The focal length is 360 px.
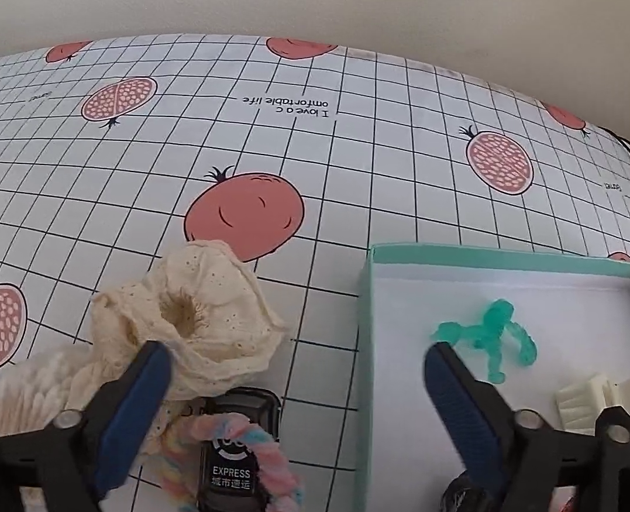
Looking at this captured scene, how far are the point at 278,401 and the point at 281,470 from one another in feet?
0.13

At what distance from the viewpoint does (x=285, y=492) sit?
108 millimetres

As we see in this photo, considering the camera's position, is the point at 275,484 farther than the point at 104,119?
No

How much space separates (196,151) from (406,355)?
18.2 cm

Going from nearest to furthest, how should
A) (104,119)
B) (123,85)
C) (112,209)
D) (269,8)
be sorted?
(112,209) → (104,119) → (123,85) → (269,8)

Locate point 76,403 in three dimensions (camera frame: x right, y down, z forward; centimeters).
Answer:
(-9.5, 6.0, 11.3)

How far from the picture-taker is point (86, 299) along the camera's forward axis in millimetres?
170

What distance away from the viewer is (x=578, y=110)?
13.57 inches

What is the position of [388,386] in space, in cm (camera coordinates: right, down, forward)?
(3.5, 6.1, 15.9)

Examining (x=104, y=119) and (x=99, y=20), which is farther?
(x=99, y=20)

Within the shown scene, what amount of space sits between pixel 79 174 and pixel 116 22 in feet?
0.97

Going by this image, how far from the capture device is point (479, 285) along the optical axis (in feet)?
0.61

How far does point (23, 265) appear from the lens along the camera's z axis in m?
0.17

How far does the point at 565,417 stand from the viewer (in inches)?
5.73

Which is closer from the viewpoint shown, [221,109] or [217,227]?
[217,227]

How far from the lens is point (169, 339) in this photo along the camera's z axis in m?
0.12

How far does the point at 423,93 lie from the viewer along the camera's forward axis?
28.1cm

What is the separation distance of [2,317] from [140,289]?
120 mm

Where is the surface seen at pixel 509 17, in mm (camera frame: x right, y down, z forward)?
(216, -255, 284)

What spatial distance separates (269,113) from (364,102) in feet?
0.25

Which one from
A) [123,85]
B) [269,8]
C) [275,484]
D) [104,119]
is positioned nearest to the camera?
[275,484]

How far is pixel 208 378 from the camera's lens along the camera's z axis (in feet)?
0.40

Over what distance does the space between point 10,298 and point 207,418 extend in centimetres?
15.9
